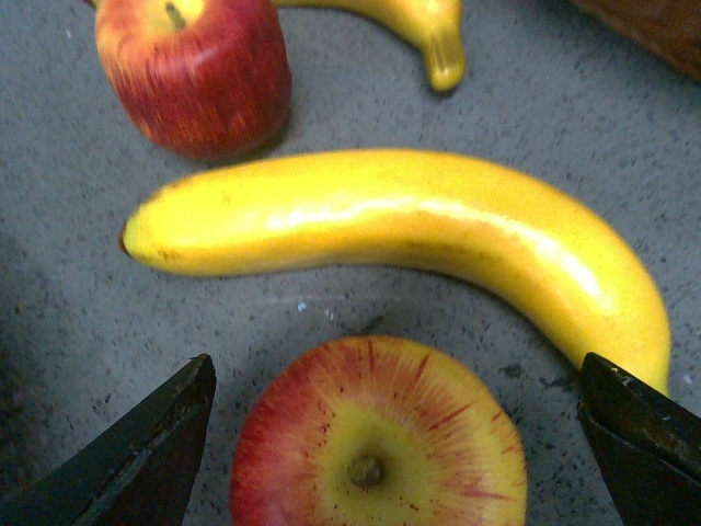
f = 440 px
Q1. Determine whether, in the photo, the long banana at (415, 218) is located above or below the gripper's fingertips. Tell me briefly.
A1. The long banana at (415, 218) appears above the gripper's fingertips in the photo.

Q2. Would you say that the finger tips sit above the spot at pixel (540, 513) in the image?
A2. Yes.

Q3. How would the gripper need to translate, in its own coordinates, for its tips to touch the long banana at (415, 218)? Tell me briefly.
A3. Travel 0.012 m to the right, 0.014 m up and 0.050 m forward.

